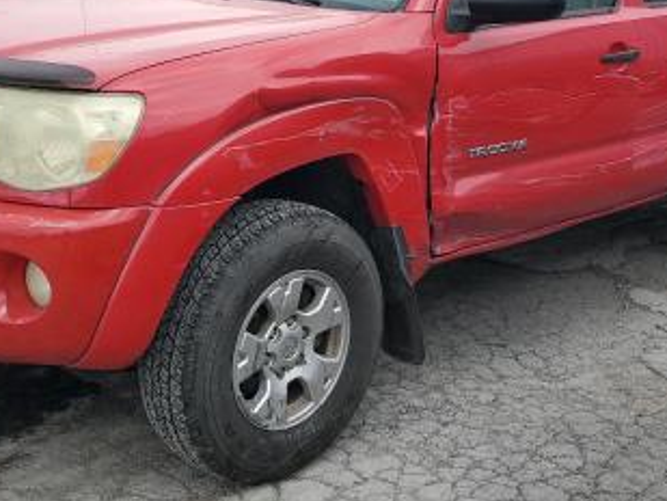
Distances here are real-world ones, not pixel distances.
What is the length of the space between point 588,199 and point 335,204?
1.20 metres

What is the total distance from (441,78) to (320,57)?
0.50 metres

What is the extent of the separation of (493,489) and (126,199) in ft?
4.66

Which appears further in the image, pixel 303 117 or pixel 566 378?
pixel 566 378

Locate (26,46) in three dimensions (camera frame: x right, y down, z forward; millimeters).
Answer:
(-827, -550, 2856)

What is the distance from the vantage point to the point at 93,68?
2700mm

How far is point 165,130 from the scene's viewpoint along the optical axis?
270 centimetres

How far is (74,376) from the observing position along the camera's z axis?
3855 mm

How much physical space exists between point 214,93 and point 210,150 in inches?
5.9

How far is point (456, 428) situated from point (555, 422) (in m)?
0.35

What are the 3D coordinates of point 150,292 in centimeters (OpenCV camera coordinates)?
(-47, 11, 275)

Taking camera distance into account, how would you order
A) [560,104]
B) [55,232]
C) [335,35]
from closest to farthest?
[55,232], [335,35], [560,104]

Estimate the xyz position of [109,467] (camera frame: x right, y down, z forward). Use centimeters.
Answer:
(-68, 65, 326)

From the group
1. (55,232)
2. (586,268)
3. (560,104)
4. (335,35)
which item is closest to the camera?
(55,232)

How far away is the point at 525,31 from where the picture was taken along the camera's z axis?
3.67m

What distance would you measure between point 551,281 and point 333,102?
92.5 inches

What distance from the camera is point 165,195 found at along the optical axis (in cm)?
272

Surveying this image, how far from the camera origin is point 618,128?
163 inches

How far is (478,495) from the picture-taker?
3.23 meters

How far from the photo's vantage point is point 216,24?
3150 millimetres

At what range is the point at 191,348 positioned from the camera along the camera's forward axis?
9.38 ft

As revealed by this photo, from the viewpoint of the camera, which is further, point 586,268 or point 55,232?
point 586,268
